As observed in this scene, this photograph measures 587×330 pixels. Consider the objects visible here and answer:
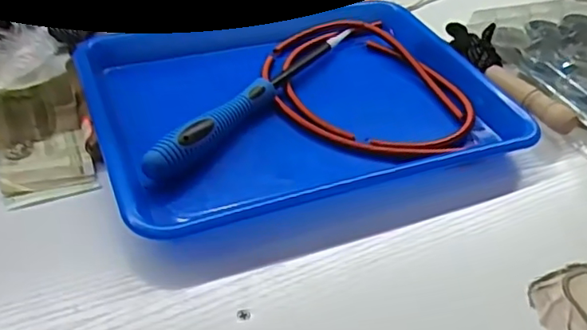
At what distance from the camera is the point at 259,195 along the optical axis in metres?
0.428

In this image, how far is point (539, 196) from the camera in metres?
0.448

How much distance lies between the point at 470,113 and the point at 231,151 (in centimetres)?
21.2

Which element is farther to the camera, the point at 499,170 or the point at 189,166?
the point at 499,170

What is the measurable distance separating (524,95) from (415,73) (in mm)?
99

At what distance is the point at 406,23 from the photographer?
0.597 meters

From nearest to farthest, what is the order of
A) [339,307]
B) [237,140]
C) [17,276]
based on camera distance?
1. [339,307]
2. [237,140]
3. [17,276]

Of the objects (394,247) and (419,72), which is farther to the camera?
(419,72)

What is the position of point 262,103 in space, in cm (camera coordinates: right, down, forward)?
(-2.5, -5.1, 48.3)

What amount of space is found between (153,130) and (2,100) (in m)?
0.131

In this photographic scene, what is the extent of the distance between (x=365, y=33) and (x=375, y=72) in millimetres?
56

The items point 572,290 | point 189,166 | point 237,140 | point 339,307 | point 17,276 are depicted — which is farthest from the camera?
point 17,276

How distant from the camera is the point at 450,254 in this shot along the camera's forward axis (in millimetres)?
404

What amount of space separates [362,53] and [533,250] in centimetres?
25.8

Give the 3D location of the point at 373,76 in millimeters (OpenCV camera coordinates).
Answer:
(76, -84, 554)

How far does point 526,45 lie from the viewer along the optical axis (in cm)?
59.3

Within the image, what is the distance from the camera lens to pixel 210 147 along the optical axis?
1.438 ft

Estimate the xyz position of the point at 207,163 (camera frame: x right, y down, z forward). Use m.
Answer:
(-0.064, -0.001, 0.437)

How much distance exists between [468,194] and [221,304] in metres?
0.251

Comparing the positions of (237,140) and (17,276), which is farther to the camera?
(17,276)

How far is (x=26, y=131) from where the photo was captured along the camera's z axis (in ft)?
1.530

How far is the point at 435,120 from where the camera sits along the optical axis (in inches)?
19.92

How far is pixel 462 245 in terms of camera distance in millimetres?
408
